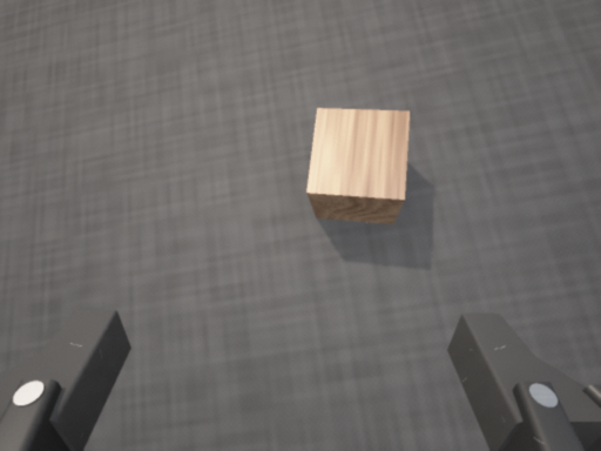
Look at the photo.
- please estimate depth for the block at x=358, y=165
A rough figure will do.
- 6 in
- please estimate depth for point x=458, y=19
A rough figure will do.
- 8 in
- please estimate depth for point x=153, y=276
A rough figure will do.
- 8 in
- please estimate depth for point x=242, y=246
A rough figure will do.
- 7 in
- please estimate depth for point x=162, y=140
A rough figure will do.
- 8 in
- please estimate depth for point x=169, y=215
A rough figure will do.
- 8 in
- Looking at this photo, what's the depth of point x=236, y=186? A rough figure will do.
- 8 in
